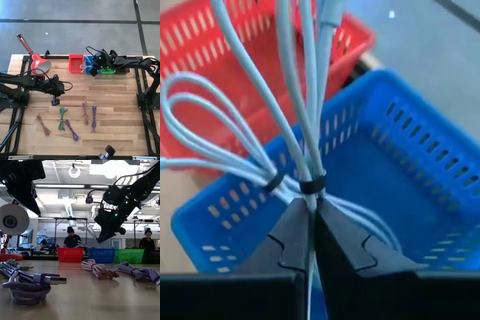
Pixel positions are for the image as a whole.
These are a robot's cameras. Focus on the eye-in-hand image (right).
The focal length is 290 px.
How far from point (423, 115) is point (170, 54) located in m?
0.18

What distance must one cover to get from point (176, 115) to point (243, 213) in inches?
4.06

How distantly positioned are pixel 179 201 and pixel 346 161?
12.4 cm

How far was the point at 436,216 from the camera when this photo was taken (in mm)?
198

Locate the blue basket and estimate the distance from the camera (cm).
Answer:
(423, 192), 20.5 cm

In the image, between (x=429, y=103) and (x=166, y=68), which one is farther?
(x=166, y=68)

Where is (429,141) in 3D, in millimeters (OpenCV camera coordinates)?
(66, -11, 186)

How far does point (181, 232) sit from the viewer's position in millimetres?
136

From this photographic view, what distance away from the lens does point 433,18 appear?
29.7cm

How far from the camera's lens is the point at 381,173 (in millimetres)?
212

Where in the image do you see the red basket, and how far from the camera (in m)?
(188, 53), 0.217 m

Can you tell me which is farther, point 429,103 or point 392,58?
point 392,58

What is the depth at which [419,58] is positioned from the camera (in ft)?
0.90

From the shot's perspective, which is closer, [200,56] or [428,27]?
[200,56]

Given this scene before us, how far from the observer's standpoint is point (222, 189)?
0.15 m

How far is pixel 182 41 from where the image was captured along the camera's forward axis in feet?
0.68

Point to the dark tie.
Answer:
[306,188]

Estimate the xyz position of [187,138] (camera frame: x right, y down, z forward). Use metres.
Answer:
(-0.064, -0.011, 0.134)

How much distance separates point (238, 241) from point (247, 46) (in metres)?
0.17

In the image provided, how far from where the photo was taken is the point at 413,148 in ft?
0.64
